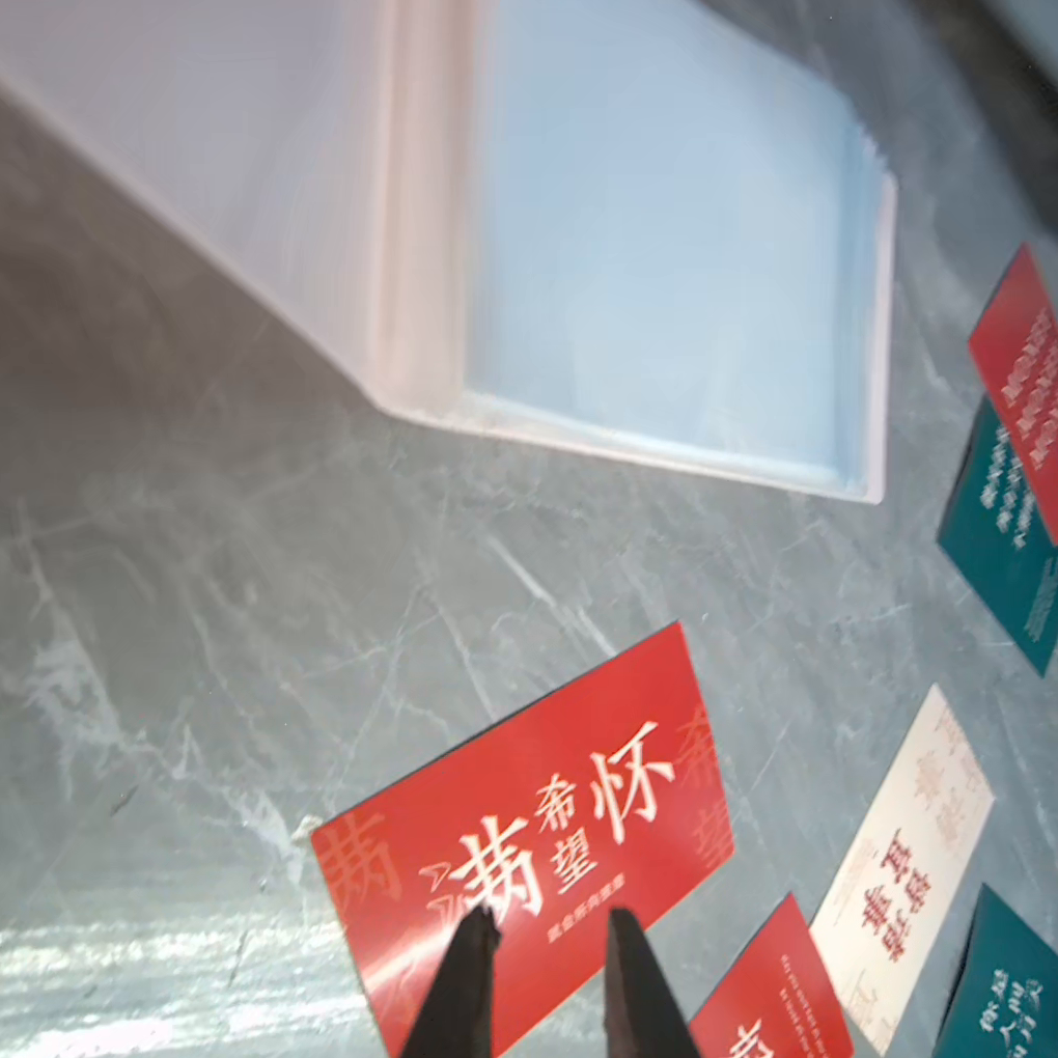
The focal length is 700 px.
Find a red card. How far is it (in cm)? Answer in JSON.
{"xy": [564, 820], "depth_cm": 22.9}
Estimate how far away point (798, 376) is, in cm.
28.3
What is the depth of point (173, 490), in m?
0.167
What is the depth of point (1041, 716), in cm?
41.7
